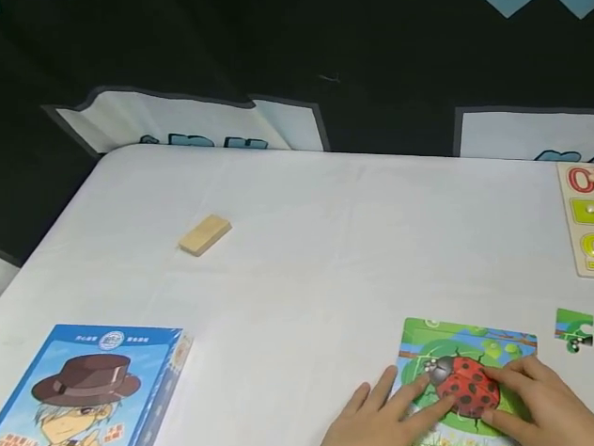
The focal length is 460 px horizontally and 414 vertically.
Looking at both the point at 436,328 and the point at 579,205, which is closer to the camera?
the point at 436,328

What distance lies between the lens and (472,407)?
42.9 centimetres

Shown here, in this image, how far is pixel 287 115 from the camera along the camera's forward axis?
67.1 centimetres

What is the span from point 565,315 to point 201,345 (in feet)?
1.321

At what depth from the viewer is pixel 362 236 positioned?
0.593m

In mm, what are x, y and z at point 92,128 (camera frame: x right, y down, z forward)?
(-280, -150, 739)

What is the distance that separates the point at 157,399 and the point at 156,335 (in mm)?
70

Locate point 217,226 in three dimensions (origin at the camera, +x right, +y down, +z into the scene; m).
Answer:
(-0.096, 0.005, 0.627)

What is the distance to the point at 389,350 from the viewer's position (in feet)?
1.593

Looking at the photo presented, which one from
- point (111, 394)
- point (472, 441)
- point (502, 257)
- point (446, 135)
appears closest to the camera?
point (472, 441)

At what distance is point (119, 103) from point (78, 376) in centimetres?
41.9

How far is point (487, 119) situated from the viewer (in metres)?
0.591

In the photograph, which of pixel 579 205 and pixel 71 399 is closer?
pixel 71 399

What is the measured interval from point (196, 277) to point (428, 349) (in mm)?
286

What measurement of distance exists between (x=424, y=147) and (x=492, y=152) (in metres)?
0.105

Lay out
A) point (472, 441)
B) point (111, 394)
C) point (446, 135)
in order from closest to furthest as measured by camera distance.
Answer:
point (472, 441) → point (111, 394) → point (446, 135)

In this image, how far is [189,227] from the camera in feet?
2.089

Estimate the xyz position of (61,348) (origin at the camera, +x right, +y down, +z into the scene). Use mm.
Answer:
(-222, 136, 526)

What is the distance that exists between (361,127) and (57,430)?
49.3cm

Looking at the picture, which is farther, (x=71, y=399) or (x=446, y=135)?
(x=446, y=135)

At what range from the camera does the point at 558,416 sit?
34.4cm

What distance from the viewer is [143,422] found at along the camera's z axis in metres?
0.461

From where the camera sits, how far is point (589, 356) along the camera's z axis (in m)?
0.434
